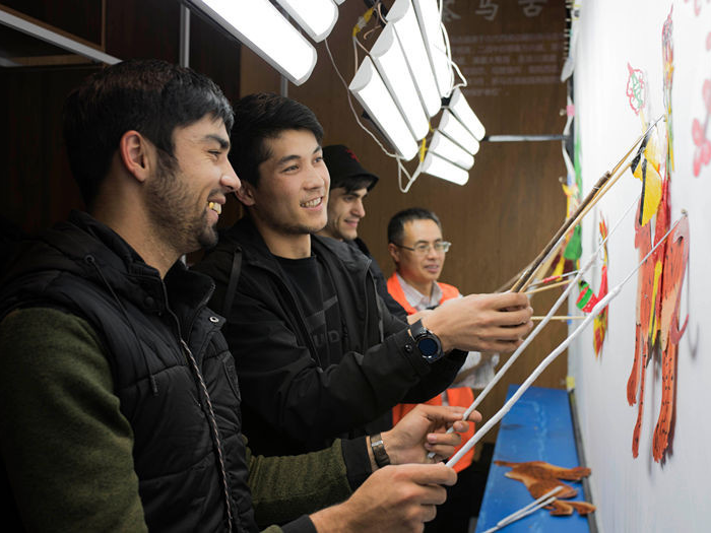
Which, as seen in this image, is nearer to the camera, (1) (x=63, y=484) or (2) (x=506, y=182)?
(1) (x=63, y=484)

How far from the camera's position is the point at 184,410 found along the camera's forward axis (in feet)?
2.63

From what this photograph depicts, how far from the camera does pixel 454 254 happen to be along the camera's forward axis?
4.08 m

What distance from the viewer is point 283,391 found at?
46.5 inches

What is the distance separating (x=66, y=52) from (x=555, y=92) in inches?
113

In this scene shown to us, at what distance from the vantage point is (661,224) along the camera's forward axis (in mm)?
784

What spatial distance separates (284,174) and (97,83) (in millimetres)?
507

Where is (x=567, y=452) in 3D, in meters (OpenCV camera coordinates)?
(0.80, 0.70, 2.36)

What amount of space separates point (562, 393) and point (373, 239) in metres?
1.56

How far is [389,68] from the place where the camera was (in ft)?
5.03

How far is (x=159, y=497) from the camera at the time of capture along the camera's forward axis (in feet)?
2.49

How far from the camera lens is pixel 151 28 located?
8.06 feet

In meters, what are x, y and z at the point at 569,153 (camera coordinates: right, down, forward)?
(1.18, -0.62, 3.47)

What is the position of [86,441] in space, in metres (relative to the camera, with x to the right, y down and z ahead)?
(-0.27, 0.18, 0.65)

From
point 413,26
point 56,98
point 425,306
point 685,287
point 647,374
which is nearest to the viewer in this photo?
point 685,287

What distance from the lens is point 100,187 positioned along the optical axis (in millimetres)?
892

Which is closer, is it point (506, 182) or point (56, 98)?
point (56, 98)

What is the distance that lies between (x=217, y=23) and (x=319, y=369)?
0.65 meters

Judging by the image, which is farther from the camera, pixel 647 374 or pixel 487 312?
pixel 487 312

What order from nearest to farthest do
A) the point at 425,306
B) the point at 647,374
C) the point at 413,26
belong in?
the point at 647,374, the point at 413,26, the point at 425,306

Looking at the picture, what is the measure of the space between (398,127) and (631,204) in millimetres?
986

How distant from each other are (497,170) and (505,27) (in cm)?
86

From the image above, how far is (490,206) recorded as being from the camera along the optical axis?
402 cm
